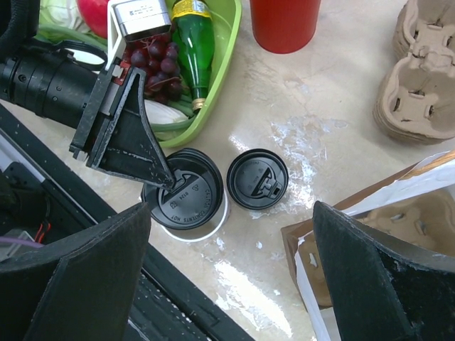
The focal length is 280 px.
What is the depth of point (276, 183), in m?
0.420
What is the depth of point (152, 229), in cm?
44.4
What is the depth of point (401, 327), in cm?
7.2
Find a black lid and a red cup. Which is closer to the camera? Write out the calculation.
Black lid: at (183, 207), depth ≈ 30.2 cm
Red cup: at (283, 23), depth ≈ 39.7 cm
Depths: 30.2 < 39.7
Answer: black lid
